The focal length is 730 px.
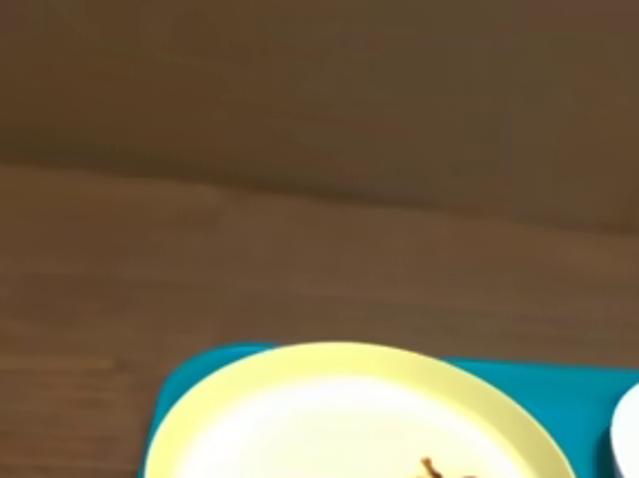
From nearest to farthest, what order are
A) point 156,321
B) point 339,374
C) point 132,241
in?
point 339,374
point 156,321
point 132,241

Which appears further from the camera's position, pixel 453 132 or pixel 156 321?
pixel 453 132

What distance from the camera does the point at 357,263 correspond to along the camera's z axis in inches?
20.57

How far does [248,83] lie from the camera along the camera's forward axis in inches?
23.16

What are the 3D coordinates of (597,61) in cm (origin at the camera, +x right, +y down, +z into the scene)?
(22.1, -14.1, 56.8)

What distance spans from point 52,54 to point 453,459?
0.442 m

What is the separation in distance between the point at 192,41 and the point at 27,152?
172 millimetres

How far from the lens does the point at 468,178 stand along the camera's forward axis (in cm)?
62.0

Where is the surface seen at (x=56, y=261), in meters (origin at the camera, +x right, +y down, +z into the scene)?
(-0.169, 0.015, 0.482)

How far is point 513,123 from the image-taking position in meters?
0.596

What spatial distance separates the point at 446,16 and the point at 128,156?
0.282 m

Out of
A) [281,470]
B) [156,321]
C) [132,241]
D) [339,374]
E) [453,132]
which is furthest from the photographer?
[453,132]

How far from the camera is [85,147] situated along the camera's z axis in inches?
24.42

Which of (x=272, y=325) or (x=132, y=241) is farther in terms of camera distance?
(x=132, y=241)

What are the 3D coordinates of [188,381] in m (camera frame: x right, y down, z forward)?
(-0.067, 0.074, 0.374)

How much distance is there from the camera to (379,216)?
1.969ft

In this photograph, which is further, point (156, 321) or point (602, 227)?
point (602, 227)

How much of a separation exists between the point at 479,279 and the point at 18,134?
1.285 feet

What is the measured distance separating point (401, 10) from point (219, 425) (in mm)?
359

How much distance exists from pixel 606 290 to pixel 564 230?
0.337 ft

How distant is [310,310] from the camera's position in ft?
1.506

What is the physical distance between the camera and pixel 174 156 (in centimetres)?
62.0

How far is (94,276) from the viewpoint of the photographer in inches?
18.45
